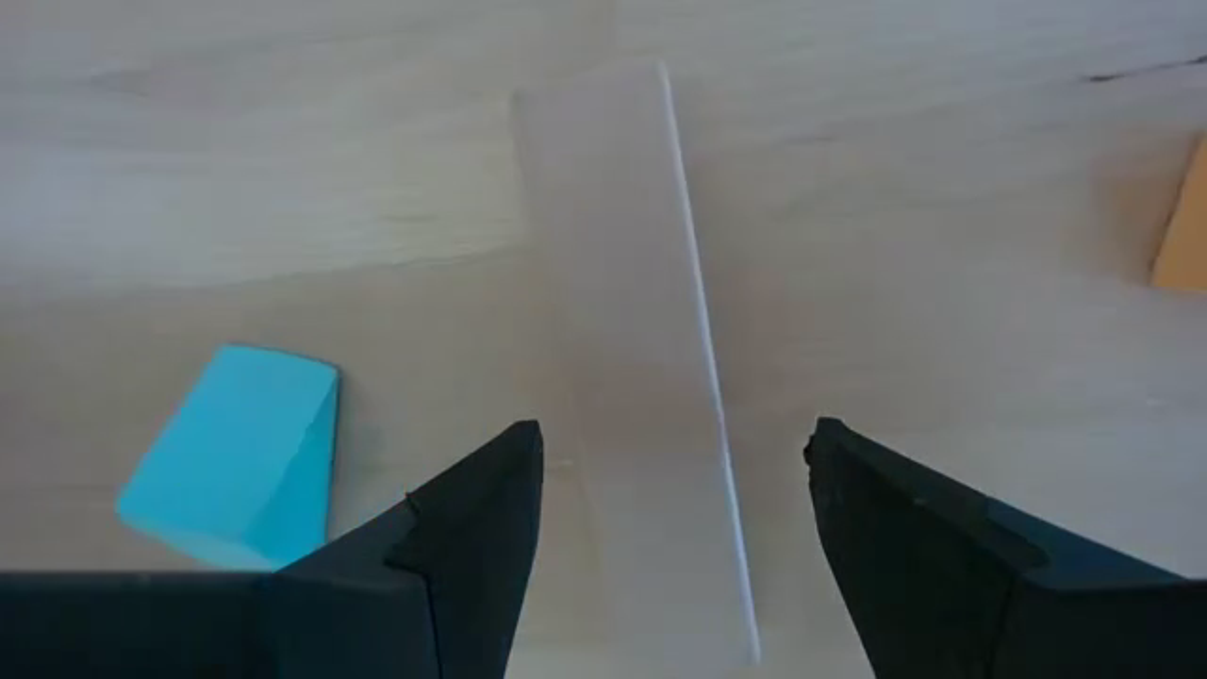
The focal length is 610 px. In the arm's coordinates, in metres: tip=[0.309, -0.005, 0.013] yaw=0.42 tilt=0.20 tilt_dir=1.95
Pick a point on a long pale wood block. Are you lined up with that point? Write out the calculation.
Long pale wood block: pixel (623, 283)
Going straight down, the gripper lands at: (654, 416)
Gap right in the picture ≈ -0.007 m
Gap up in the picture ≈ 0.028 m
Picture right, in the arm's axes = (cos(yaw), sin(yaw)) = (cos(0.42), sin(0.42)) = (0.913, 0.408)
Picture up, in the arm's axes = (-sin(yaw), cos(yaw)) = (-0.408, 0.913)
Move = gap right · picture right + gap up · picture up = -0.007 · (0.913, 0.408) + 0.028 · (-0.408, 0.913) = (-0.018, 0.023) m
Target = tip + move = (0.309, -0.005) + (-0.018, 0.023) = (0.291, 0.018) m
Distance to move = √((-0.018)² + 0.023²) = 0.029 m
Lined up (within 0.02 m)? 0.029 ≥ 0.02, so no
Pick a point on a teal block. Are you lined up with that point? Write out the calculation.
Teal block: pixel (236, 453)
Going straight down, the gripper lands at: (654, 416)
Gap right in the picture ≈ -0.091 m
Gap up in the picture ≈ -0.008 m
Picture right, in the arm's axes = (cos(yaw), sin(yaw)) = (cos(0.42), sin(0.42)) = (0.913, 0.408)
Picture up, in the arm's axes = (-sin(yaw), cos(yaw)) = (-0.408, 0.913)
Move = gap right · picture right + gap up · picture up = -0.091 · (0.913, 0.408) + (-0.008) · (-0.408, 0.913) = (-0.080, -0.044) m
Target = tip + move = (0.309, -0.005) + (-0.080, -0.044) = (0.229, -0.049) m
Distance to move = √((-0.080)² + (-0.044)²) = 0.091 m
Lined up (within 0.02 m)? 0.091 ≥ 0.02, so no
